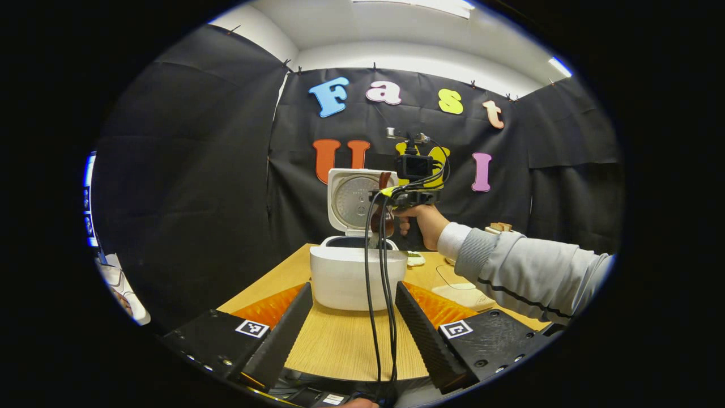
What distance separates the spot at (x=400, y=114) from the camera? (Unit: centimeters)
96.3 centimeters
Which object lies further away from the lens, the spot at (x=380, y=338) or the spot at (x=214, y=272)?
the spot at (x=214, y=272)
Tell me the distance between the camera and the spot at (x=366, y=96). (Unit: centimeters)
95.3 centimeters
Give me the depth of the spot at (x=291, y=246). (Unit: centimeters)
105.3 centimeters
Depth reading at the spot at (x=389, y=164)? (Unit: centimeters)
101.7 centimeters
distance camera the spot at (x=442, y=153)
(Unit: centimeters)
99.2 centimeters
